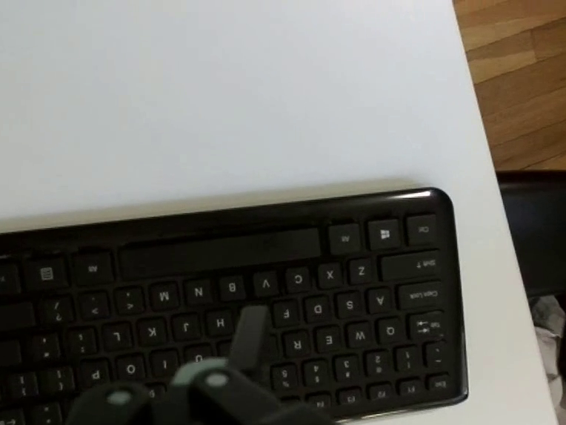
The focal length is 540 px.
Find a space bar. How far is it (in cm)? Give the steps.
Location: (227, 253)
Endpoints: (120, 264), (319, 242)
Apparent size = √((319 − 120)² + (264 − 242)²) = 200 px
Real size ≈ 11.1 cm
Depth = focal length × real size ÷ apparent size = 540 × 11.1 ÷ 200 = 30.0 cm
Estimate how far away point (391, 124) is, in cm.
32.6
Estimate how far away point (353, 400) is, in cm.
32.7
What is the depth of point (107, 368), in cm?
30.2
